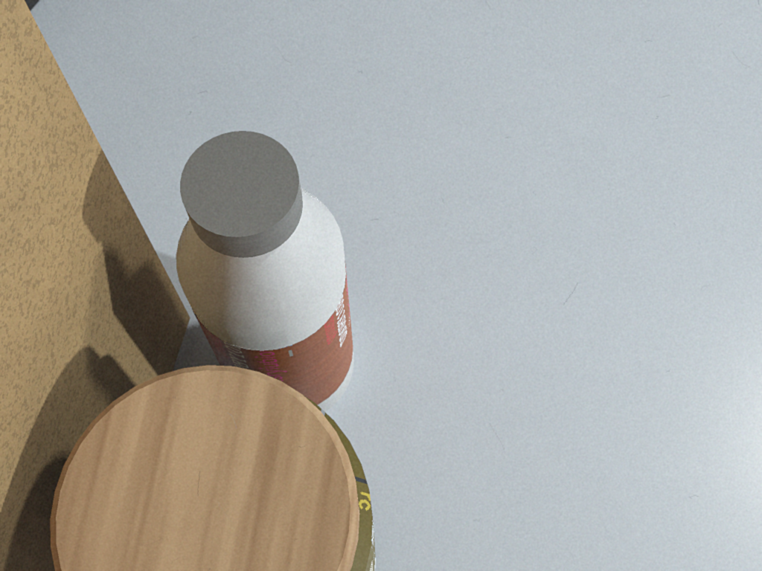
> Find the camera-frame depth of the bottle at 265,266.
It's 27.0 centimetres away.
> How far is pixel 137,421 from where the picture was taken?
It's 26.3 centimetres away.
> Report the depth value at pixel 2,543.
It's roughly 27.0 centimetres from the lens.
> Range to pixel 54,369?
Somewhere near 27.8 centimetres.
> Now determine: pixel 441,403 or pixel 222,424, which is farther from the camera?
Pixel 441,403, by depth.
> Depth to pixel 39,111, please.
Roughly 23.5 centimetres from the viewpoint.
